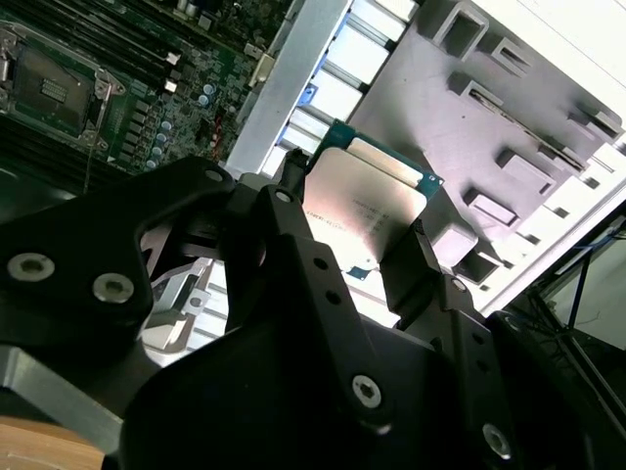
Can you tell me which is farther away, point 459,396 or point 179,259?
Answer:
point 179,259
does point 526,205 exceed 0.3 meters in distance from the camera
Answer:
yes
how far away is point 488,157 from point 179,259
(Unit: meters) Roughly is fine. Number only.
Answer:
0.34
Estimate depth: point 607,390. (Unit: meters) Roughly is fine. Number only.
Answer:
1.09
Please tell me the depth of point 86,139 as seen from the camera. (Unit: meters) Roughly is fine. Number only.
Answer:
0.33
What's the depth to point 568,224 (meters)? Roughly is fine. Number only.
Answer:
0.41
Kindly provide the distance between point 526,205 and point 607,390. (Unit: meters) Roughly is fine. Number only.
Answer:
1.05
is point 488,157 closer than 0.21 meters to the camera
Answer:
no
